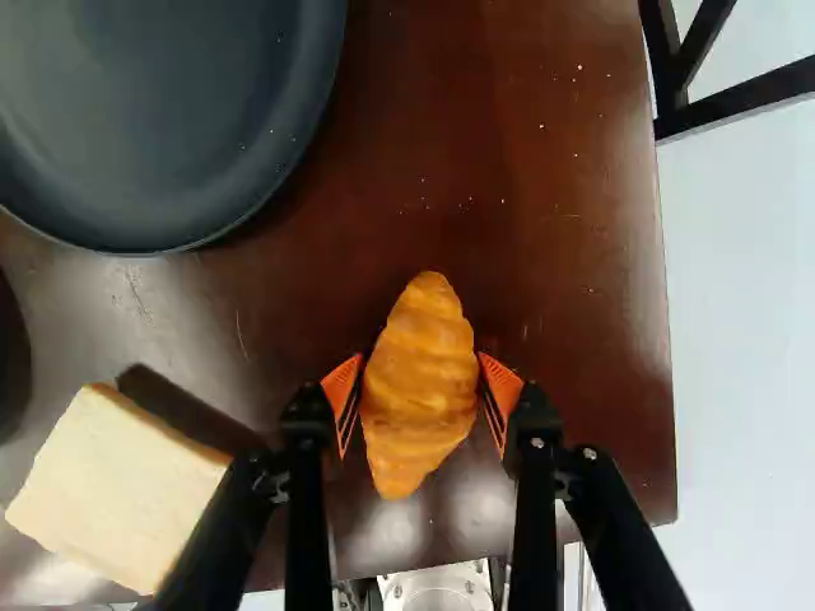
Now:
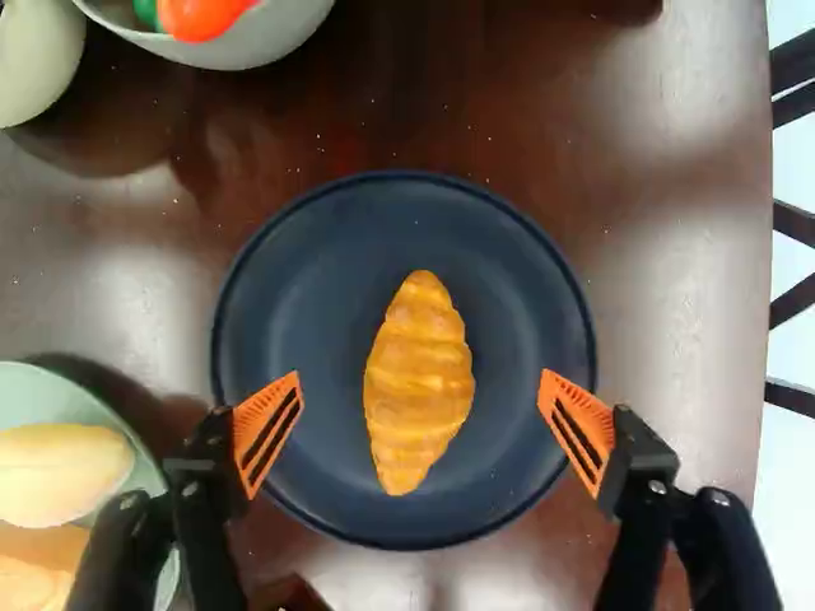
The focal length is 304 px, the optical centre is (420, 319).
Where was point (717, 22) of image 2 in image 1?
out of view
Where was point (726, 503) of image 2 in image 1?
on the gripper
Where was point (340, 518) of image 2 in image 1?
[105, 228]
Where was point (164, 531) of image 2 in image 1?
on the gripper
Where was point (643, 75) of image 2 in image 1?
out of view
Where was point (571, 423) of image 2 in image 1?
on the gripper
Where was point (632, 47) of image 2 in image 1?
out of view
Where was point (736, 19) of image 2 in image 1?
out of view
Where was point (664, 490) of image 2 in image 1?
on the gripper
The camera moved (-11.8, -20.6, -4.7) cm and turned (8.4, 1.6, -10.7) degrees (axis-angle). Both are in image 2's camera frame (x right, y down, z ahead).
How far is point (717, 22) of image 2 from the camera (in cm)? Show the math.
In image 1: out of view, so can't triangulate
Estimated depth ≈ 17.5 cm
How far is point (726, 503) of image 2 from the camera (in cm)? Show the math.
In image 1: it moves with the camera, so can't triangulate
Estimated depth ≈ 9.6 cm
